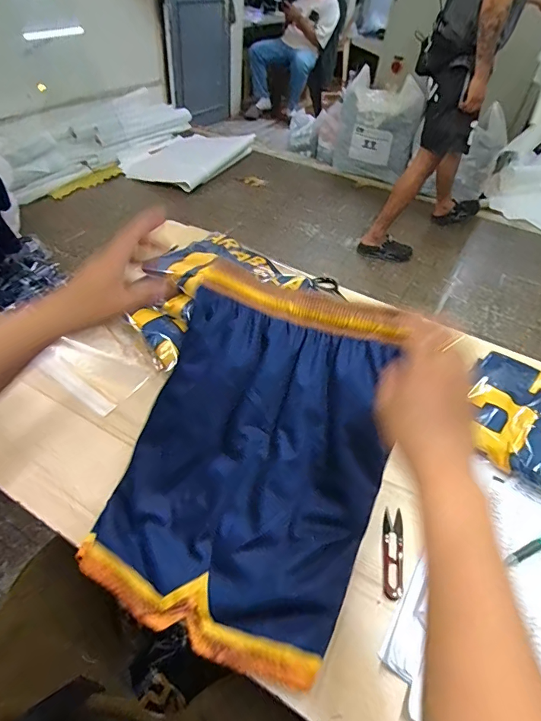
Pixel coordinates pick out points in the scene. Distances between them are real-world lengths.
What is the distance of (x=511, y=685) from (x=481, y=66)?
6.692 ft

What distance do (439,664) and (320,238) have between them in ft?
7.351

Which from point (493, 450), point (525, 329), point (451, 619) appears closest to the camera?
point (451, 619)

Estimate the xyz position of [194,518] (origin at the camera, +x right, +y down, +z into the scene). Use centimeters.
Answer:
(-8.8, 18.3, 48.2)

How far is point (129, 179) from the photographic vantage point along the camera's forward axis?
252.4cm

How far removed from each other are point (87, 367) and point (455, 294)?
6.390 ft

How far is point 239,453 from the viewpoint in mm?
495

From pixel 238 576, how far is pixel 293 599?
2.52 inches

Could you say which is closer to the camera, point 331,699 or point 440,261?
point 331,699

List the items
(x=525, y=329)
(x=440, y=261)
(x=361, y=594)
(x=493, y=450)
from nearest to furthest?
1. (x=361, y=594)
2. (x=493, y=450)
3. (x=525, y=329)
4. (x=440, y=261)

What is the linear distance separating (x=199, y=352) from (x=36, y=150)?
2519 millimetres

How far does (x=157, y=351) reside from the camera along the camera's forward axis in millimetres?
636

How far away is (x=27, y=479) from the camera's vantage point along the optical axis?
543 millimetres

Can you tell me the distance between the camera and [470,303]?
1966 millimetres

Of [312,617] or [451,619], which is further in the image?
[312,617]

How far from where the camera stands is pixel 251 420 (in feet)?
1.638

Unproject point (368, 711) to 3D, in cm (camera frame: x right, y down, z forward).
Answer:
(9.3, 33.3, 39.4)

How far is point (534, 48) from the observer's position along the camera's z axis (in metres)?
2.110

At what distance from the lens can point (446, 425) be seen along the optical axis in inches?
11.88

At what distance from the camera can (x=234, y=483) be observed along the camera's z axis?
487mm

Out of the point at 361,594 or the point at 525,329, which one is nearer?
the point at 361,594

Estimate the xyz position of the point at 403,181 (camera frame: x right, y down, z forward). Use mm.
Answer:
(638, -857, 1992)

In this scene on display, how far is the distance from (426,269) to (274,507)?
1963mm
